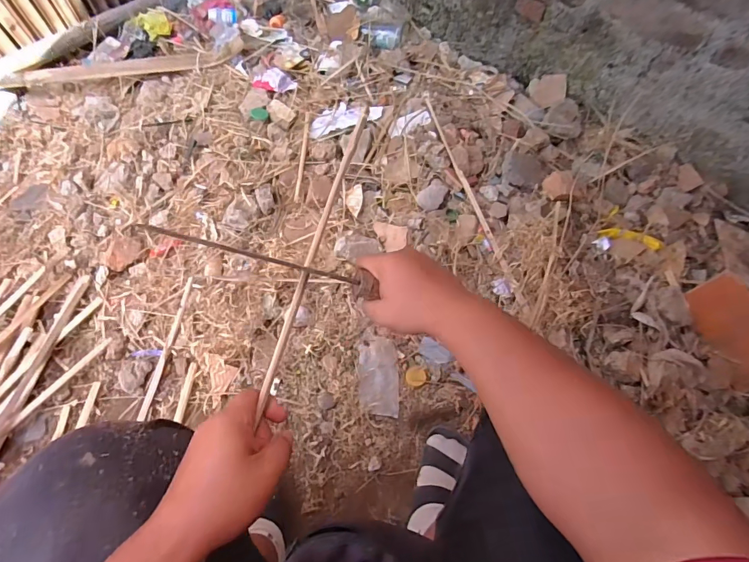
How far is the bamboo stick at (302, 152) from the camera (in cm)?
96.0
